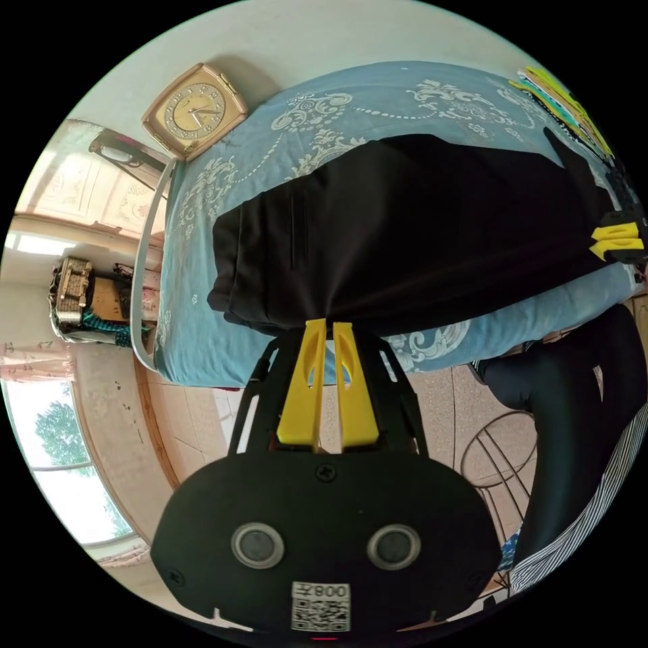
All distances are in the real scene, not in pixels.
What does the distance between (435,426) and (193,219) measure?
1.458 metres

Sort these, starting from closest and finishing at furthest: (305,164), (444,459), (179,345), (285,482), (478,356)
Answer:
1. (285,482)
2. (478,356)
3. (305,164)
4. (179,345)
5. (444,459)

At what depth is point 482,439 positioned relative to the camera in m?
0.746

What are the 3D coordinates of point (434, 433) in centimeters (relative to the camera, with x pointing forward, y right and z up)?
(87.4, 60.6, -56.8)

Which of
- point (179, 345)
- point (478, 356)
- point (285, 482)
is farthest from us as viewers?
point (179, 345)

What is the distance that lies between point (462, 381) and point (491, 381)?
360 mm

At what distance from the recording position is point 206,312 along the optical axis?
43.0 cm

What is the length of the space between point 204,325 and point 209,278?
0.404 ft

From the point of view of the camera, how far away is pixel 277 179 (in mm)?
389

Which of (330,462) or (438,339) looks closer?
(330,462)

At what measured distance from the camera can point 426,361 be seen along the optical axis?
28.2 cm

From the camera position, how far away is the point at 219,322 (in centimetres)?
41.4

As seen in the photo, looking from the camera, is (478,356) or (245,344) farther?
(245,344)

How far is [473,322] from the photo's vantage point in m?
0.232

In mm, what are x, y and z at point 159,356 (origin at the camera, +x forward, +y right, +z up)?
(523, -591, -87)

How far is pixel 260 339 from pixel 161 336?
0.478 m

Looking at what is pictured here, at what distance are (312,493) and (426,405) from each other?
1.077 meters

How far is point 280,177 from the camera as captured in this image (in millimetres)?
386

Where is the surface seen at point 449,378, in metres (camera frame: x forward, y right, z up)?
(0.858, 0.645, -0.244)

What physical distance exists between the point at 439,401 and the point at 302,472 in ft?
3.555

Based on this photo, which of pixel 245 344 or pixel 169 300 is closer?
pixel 245 344

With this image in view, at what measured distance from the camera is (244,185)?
1.411 ft

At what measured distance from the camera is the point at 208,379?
443 millimetres
